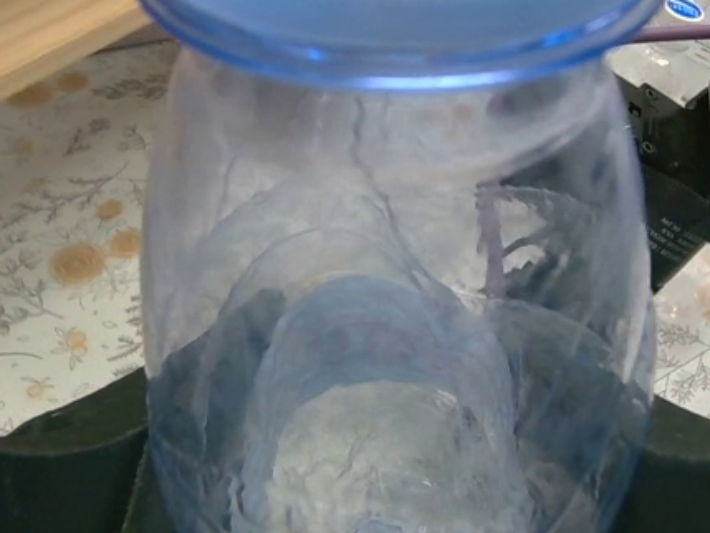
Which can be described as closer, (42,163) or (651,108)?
(651,108)

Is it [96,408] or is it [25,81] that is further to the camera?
[25,81]

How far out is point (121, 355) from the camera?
474mm

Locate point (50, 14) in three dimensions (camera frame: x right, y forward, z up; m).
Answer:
(-0.164, 0.348, 0.136)

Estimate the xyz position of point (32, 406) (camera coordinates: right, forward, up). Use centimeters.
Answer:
(-21.5, 44.9, -9.3)

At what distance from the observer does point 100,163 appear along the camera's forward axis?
568mm

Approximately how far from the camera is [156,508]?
7.2cm

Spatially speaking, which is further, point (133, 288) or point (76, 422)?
point (133, 288)

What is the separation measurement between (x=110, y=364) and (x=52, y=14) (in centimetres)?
23.8

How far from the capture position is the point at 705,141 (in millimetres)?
282

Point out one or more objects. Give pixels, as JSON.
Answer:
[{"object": "uncapped clear bottle", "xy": [394, 321]}]

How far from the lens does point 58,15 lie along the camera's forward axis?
1.142ft

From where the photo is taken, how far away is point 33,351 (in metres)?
0.469

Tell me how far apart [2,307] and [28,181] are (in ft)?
0.396

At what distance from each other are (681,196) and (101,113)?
0.509 meters

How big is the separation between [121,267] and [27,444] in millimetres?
471

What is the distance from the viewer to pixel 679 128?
0.953 feet

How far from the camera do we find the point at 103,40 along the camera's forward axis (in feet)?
1.176
